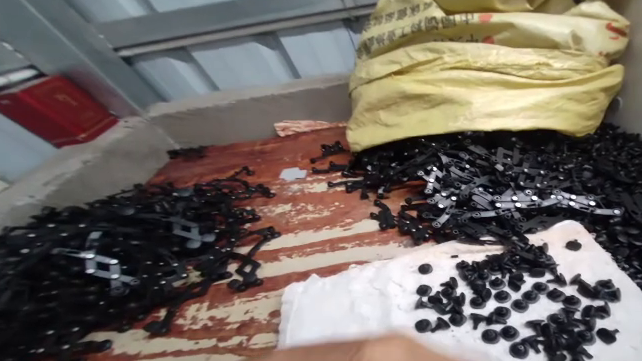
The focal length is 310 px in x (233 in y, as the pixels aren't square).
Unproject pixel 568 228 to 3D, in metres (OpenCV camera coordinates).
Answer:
(0.270, 0.067, 0.277)

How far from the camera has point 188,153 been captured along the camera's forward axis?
89.1cm

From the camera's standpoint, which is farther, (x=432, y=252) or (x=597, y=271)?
(x=432, y=252)

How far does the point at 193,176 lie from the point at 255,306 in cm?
46.6

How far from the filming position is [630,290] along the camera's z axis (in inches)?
7.80

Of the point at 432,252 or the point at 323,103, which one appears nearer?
the point at 432,252

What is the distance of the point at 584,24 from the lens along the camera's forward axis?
343 millimetres

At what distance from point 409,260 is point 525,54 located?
0.388m

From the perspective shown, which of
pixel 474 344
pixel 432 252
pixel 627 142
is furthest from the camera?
pixel 627 142

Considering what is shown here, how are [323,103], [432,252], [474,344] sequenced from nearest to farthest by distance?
[474,344]
[432,252]
[323,103]

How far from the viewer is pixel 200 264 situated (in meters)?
0.455

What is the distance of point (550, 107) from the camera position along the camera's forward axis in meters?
0.362

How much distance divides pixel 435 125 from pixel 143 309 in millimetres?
483

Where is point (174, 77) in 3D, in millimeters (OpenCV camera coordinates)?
(-323, -321, 949)

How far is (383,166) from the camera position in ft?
1.598

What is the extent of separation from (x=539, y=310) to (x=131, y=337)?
45.5 centimetres

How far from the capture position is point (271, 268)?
0.434m

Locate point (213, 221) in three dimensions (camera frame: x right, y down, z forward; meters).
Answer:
(-0.161, 0.091, 0.571)

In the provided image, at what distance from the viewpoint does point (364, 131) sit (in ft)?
1.749

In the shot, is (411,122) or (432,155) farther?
(411,122)

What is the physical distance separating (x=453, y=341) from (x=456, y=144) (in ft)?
1.043

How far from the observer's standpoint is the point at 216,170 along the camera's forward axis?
768mm

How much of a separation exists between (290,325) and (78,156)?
0.633 m
